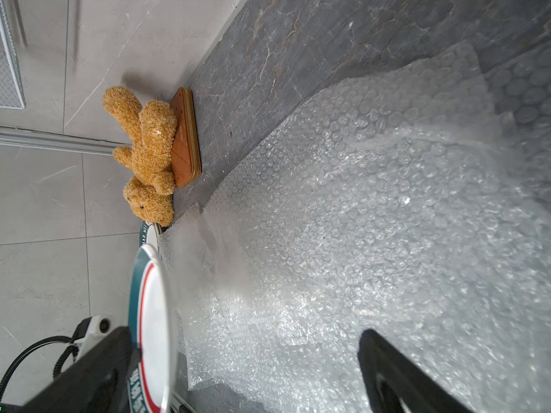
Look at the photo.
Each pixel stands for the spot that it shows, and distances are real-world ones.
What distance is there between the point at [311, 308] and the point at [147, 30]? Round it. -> approx. 53cm
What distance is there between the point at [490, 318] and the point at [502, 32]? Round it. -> approx. 19cm
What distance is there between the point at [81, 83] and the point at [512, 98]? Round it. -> approx. 71cm
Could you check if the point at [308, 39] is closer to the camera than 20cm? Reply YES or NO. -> NO
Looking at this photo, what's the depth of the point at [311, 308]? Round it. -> approx. 29cm
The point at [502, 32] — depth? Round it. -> approx. 18cm
